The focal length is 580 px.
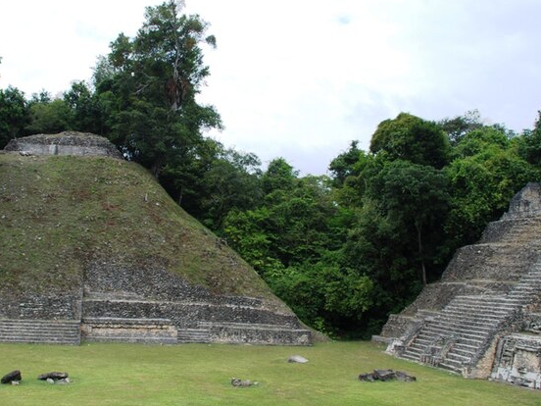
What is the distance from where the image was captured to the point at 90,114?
35.7 metres

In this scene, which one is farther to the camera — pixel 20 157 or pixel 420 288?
pixel 20 157

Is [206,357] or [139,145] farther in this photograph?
[139,145]

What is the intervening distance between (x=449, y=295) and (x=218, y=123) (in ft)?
64.1

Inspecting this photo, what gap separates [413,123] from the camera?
32341 millimetres

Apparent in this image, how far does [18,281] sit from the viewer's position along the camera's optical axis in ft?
64.5

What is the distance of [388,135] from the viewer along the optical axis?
37094 mm

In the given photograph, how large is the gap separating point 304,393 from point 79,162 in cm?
2134

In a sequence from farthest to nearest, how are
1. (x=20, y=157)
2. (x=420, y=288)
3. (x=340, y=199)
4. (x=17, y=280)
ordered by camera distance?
(x=340, y=199) → (x=20, y=157) → (x=420, y=288) → (x=17, y=280)

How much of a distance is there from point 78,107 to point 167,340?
21637mm

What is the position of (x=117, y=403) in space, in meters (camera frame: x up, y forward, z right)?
(-3.30, 9.38, -2.53)

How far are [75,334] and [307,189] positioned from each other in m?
19.6

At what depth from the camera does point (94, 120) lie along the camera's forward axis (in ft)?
118

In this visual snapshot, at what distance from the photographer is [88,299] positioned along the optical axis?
19.9 metres

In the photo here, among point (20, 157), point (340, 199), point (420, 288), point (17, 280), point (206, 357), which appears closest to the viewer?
point (206, 357)

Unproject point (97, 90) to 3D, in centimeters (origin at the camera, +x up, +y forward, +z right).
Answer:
(781, 3941, -1202)

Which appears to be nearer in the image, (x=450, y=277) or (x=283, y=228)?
(x=450, y=277)

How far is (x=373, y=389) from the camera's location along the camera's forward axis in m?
12.0

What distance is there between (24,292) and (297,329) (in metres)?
9.59

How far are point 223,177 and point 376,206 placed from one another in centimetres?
983

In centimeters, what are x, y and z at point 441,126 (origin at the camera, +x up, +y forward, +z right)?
(637, 4851, 1410)

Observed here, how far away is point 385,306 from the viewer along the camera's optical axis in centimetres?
2430

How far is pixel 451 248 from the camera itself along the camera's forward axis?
23231 millimetres
